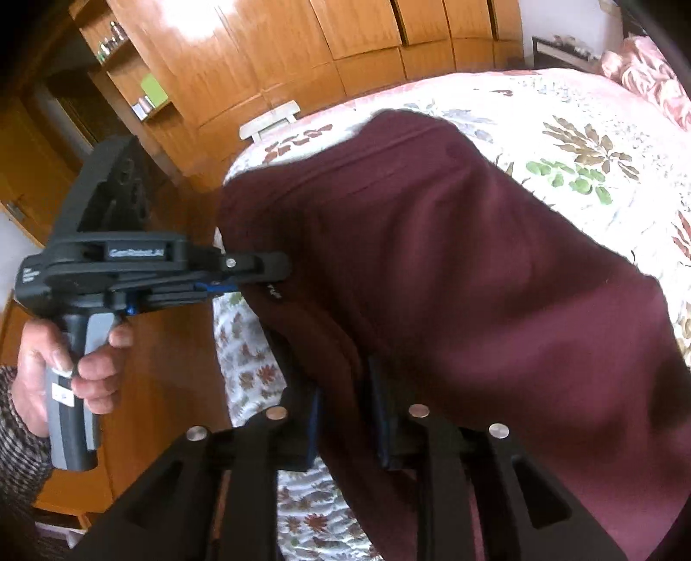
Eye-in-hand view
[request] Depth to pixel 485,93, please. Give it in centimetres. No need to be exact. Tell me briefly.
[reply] From the lens, pixel 485,93 is about 27 cm away.
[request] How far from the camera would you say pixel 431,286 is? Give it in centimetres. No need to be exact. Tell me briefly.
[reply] The z-distance from the camera to pixel 431,286 is 14 cm.
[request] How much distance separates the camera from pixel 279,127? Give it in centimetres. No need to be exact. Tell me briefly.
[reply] The distance from the camera to pixel 279,127 is 98 cm.
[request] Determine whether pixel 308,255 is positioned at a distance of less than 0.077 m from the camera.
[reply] no
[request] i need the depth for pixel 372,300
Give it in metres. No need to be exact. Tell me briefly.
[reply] From the lens, pixel 372,300 is about 0.15 m away.
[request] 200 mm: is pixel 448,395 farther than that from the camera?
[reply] no
